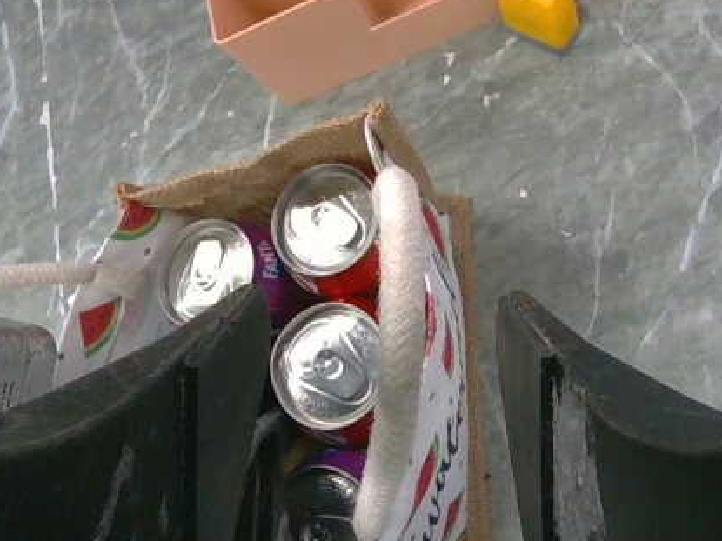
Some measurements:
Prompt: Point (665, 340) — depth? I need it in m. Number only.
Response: 0.353

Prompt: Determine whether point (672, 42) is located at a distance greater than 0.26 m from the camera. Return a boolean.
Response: true

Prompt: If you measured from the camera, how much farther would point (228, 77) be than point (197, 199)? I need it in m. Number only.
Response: 0.174

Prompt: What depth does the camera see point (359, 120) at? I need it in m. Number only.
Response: 0.277

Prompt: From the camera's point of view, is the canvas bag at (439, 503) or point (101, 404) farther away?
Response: canvas bag at (439, 503)

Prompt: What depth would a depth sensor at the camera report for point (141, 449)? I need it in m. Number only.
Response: 0.088

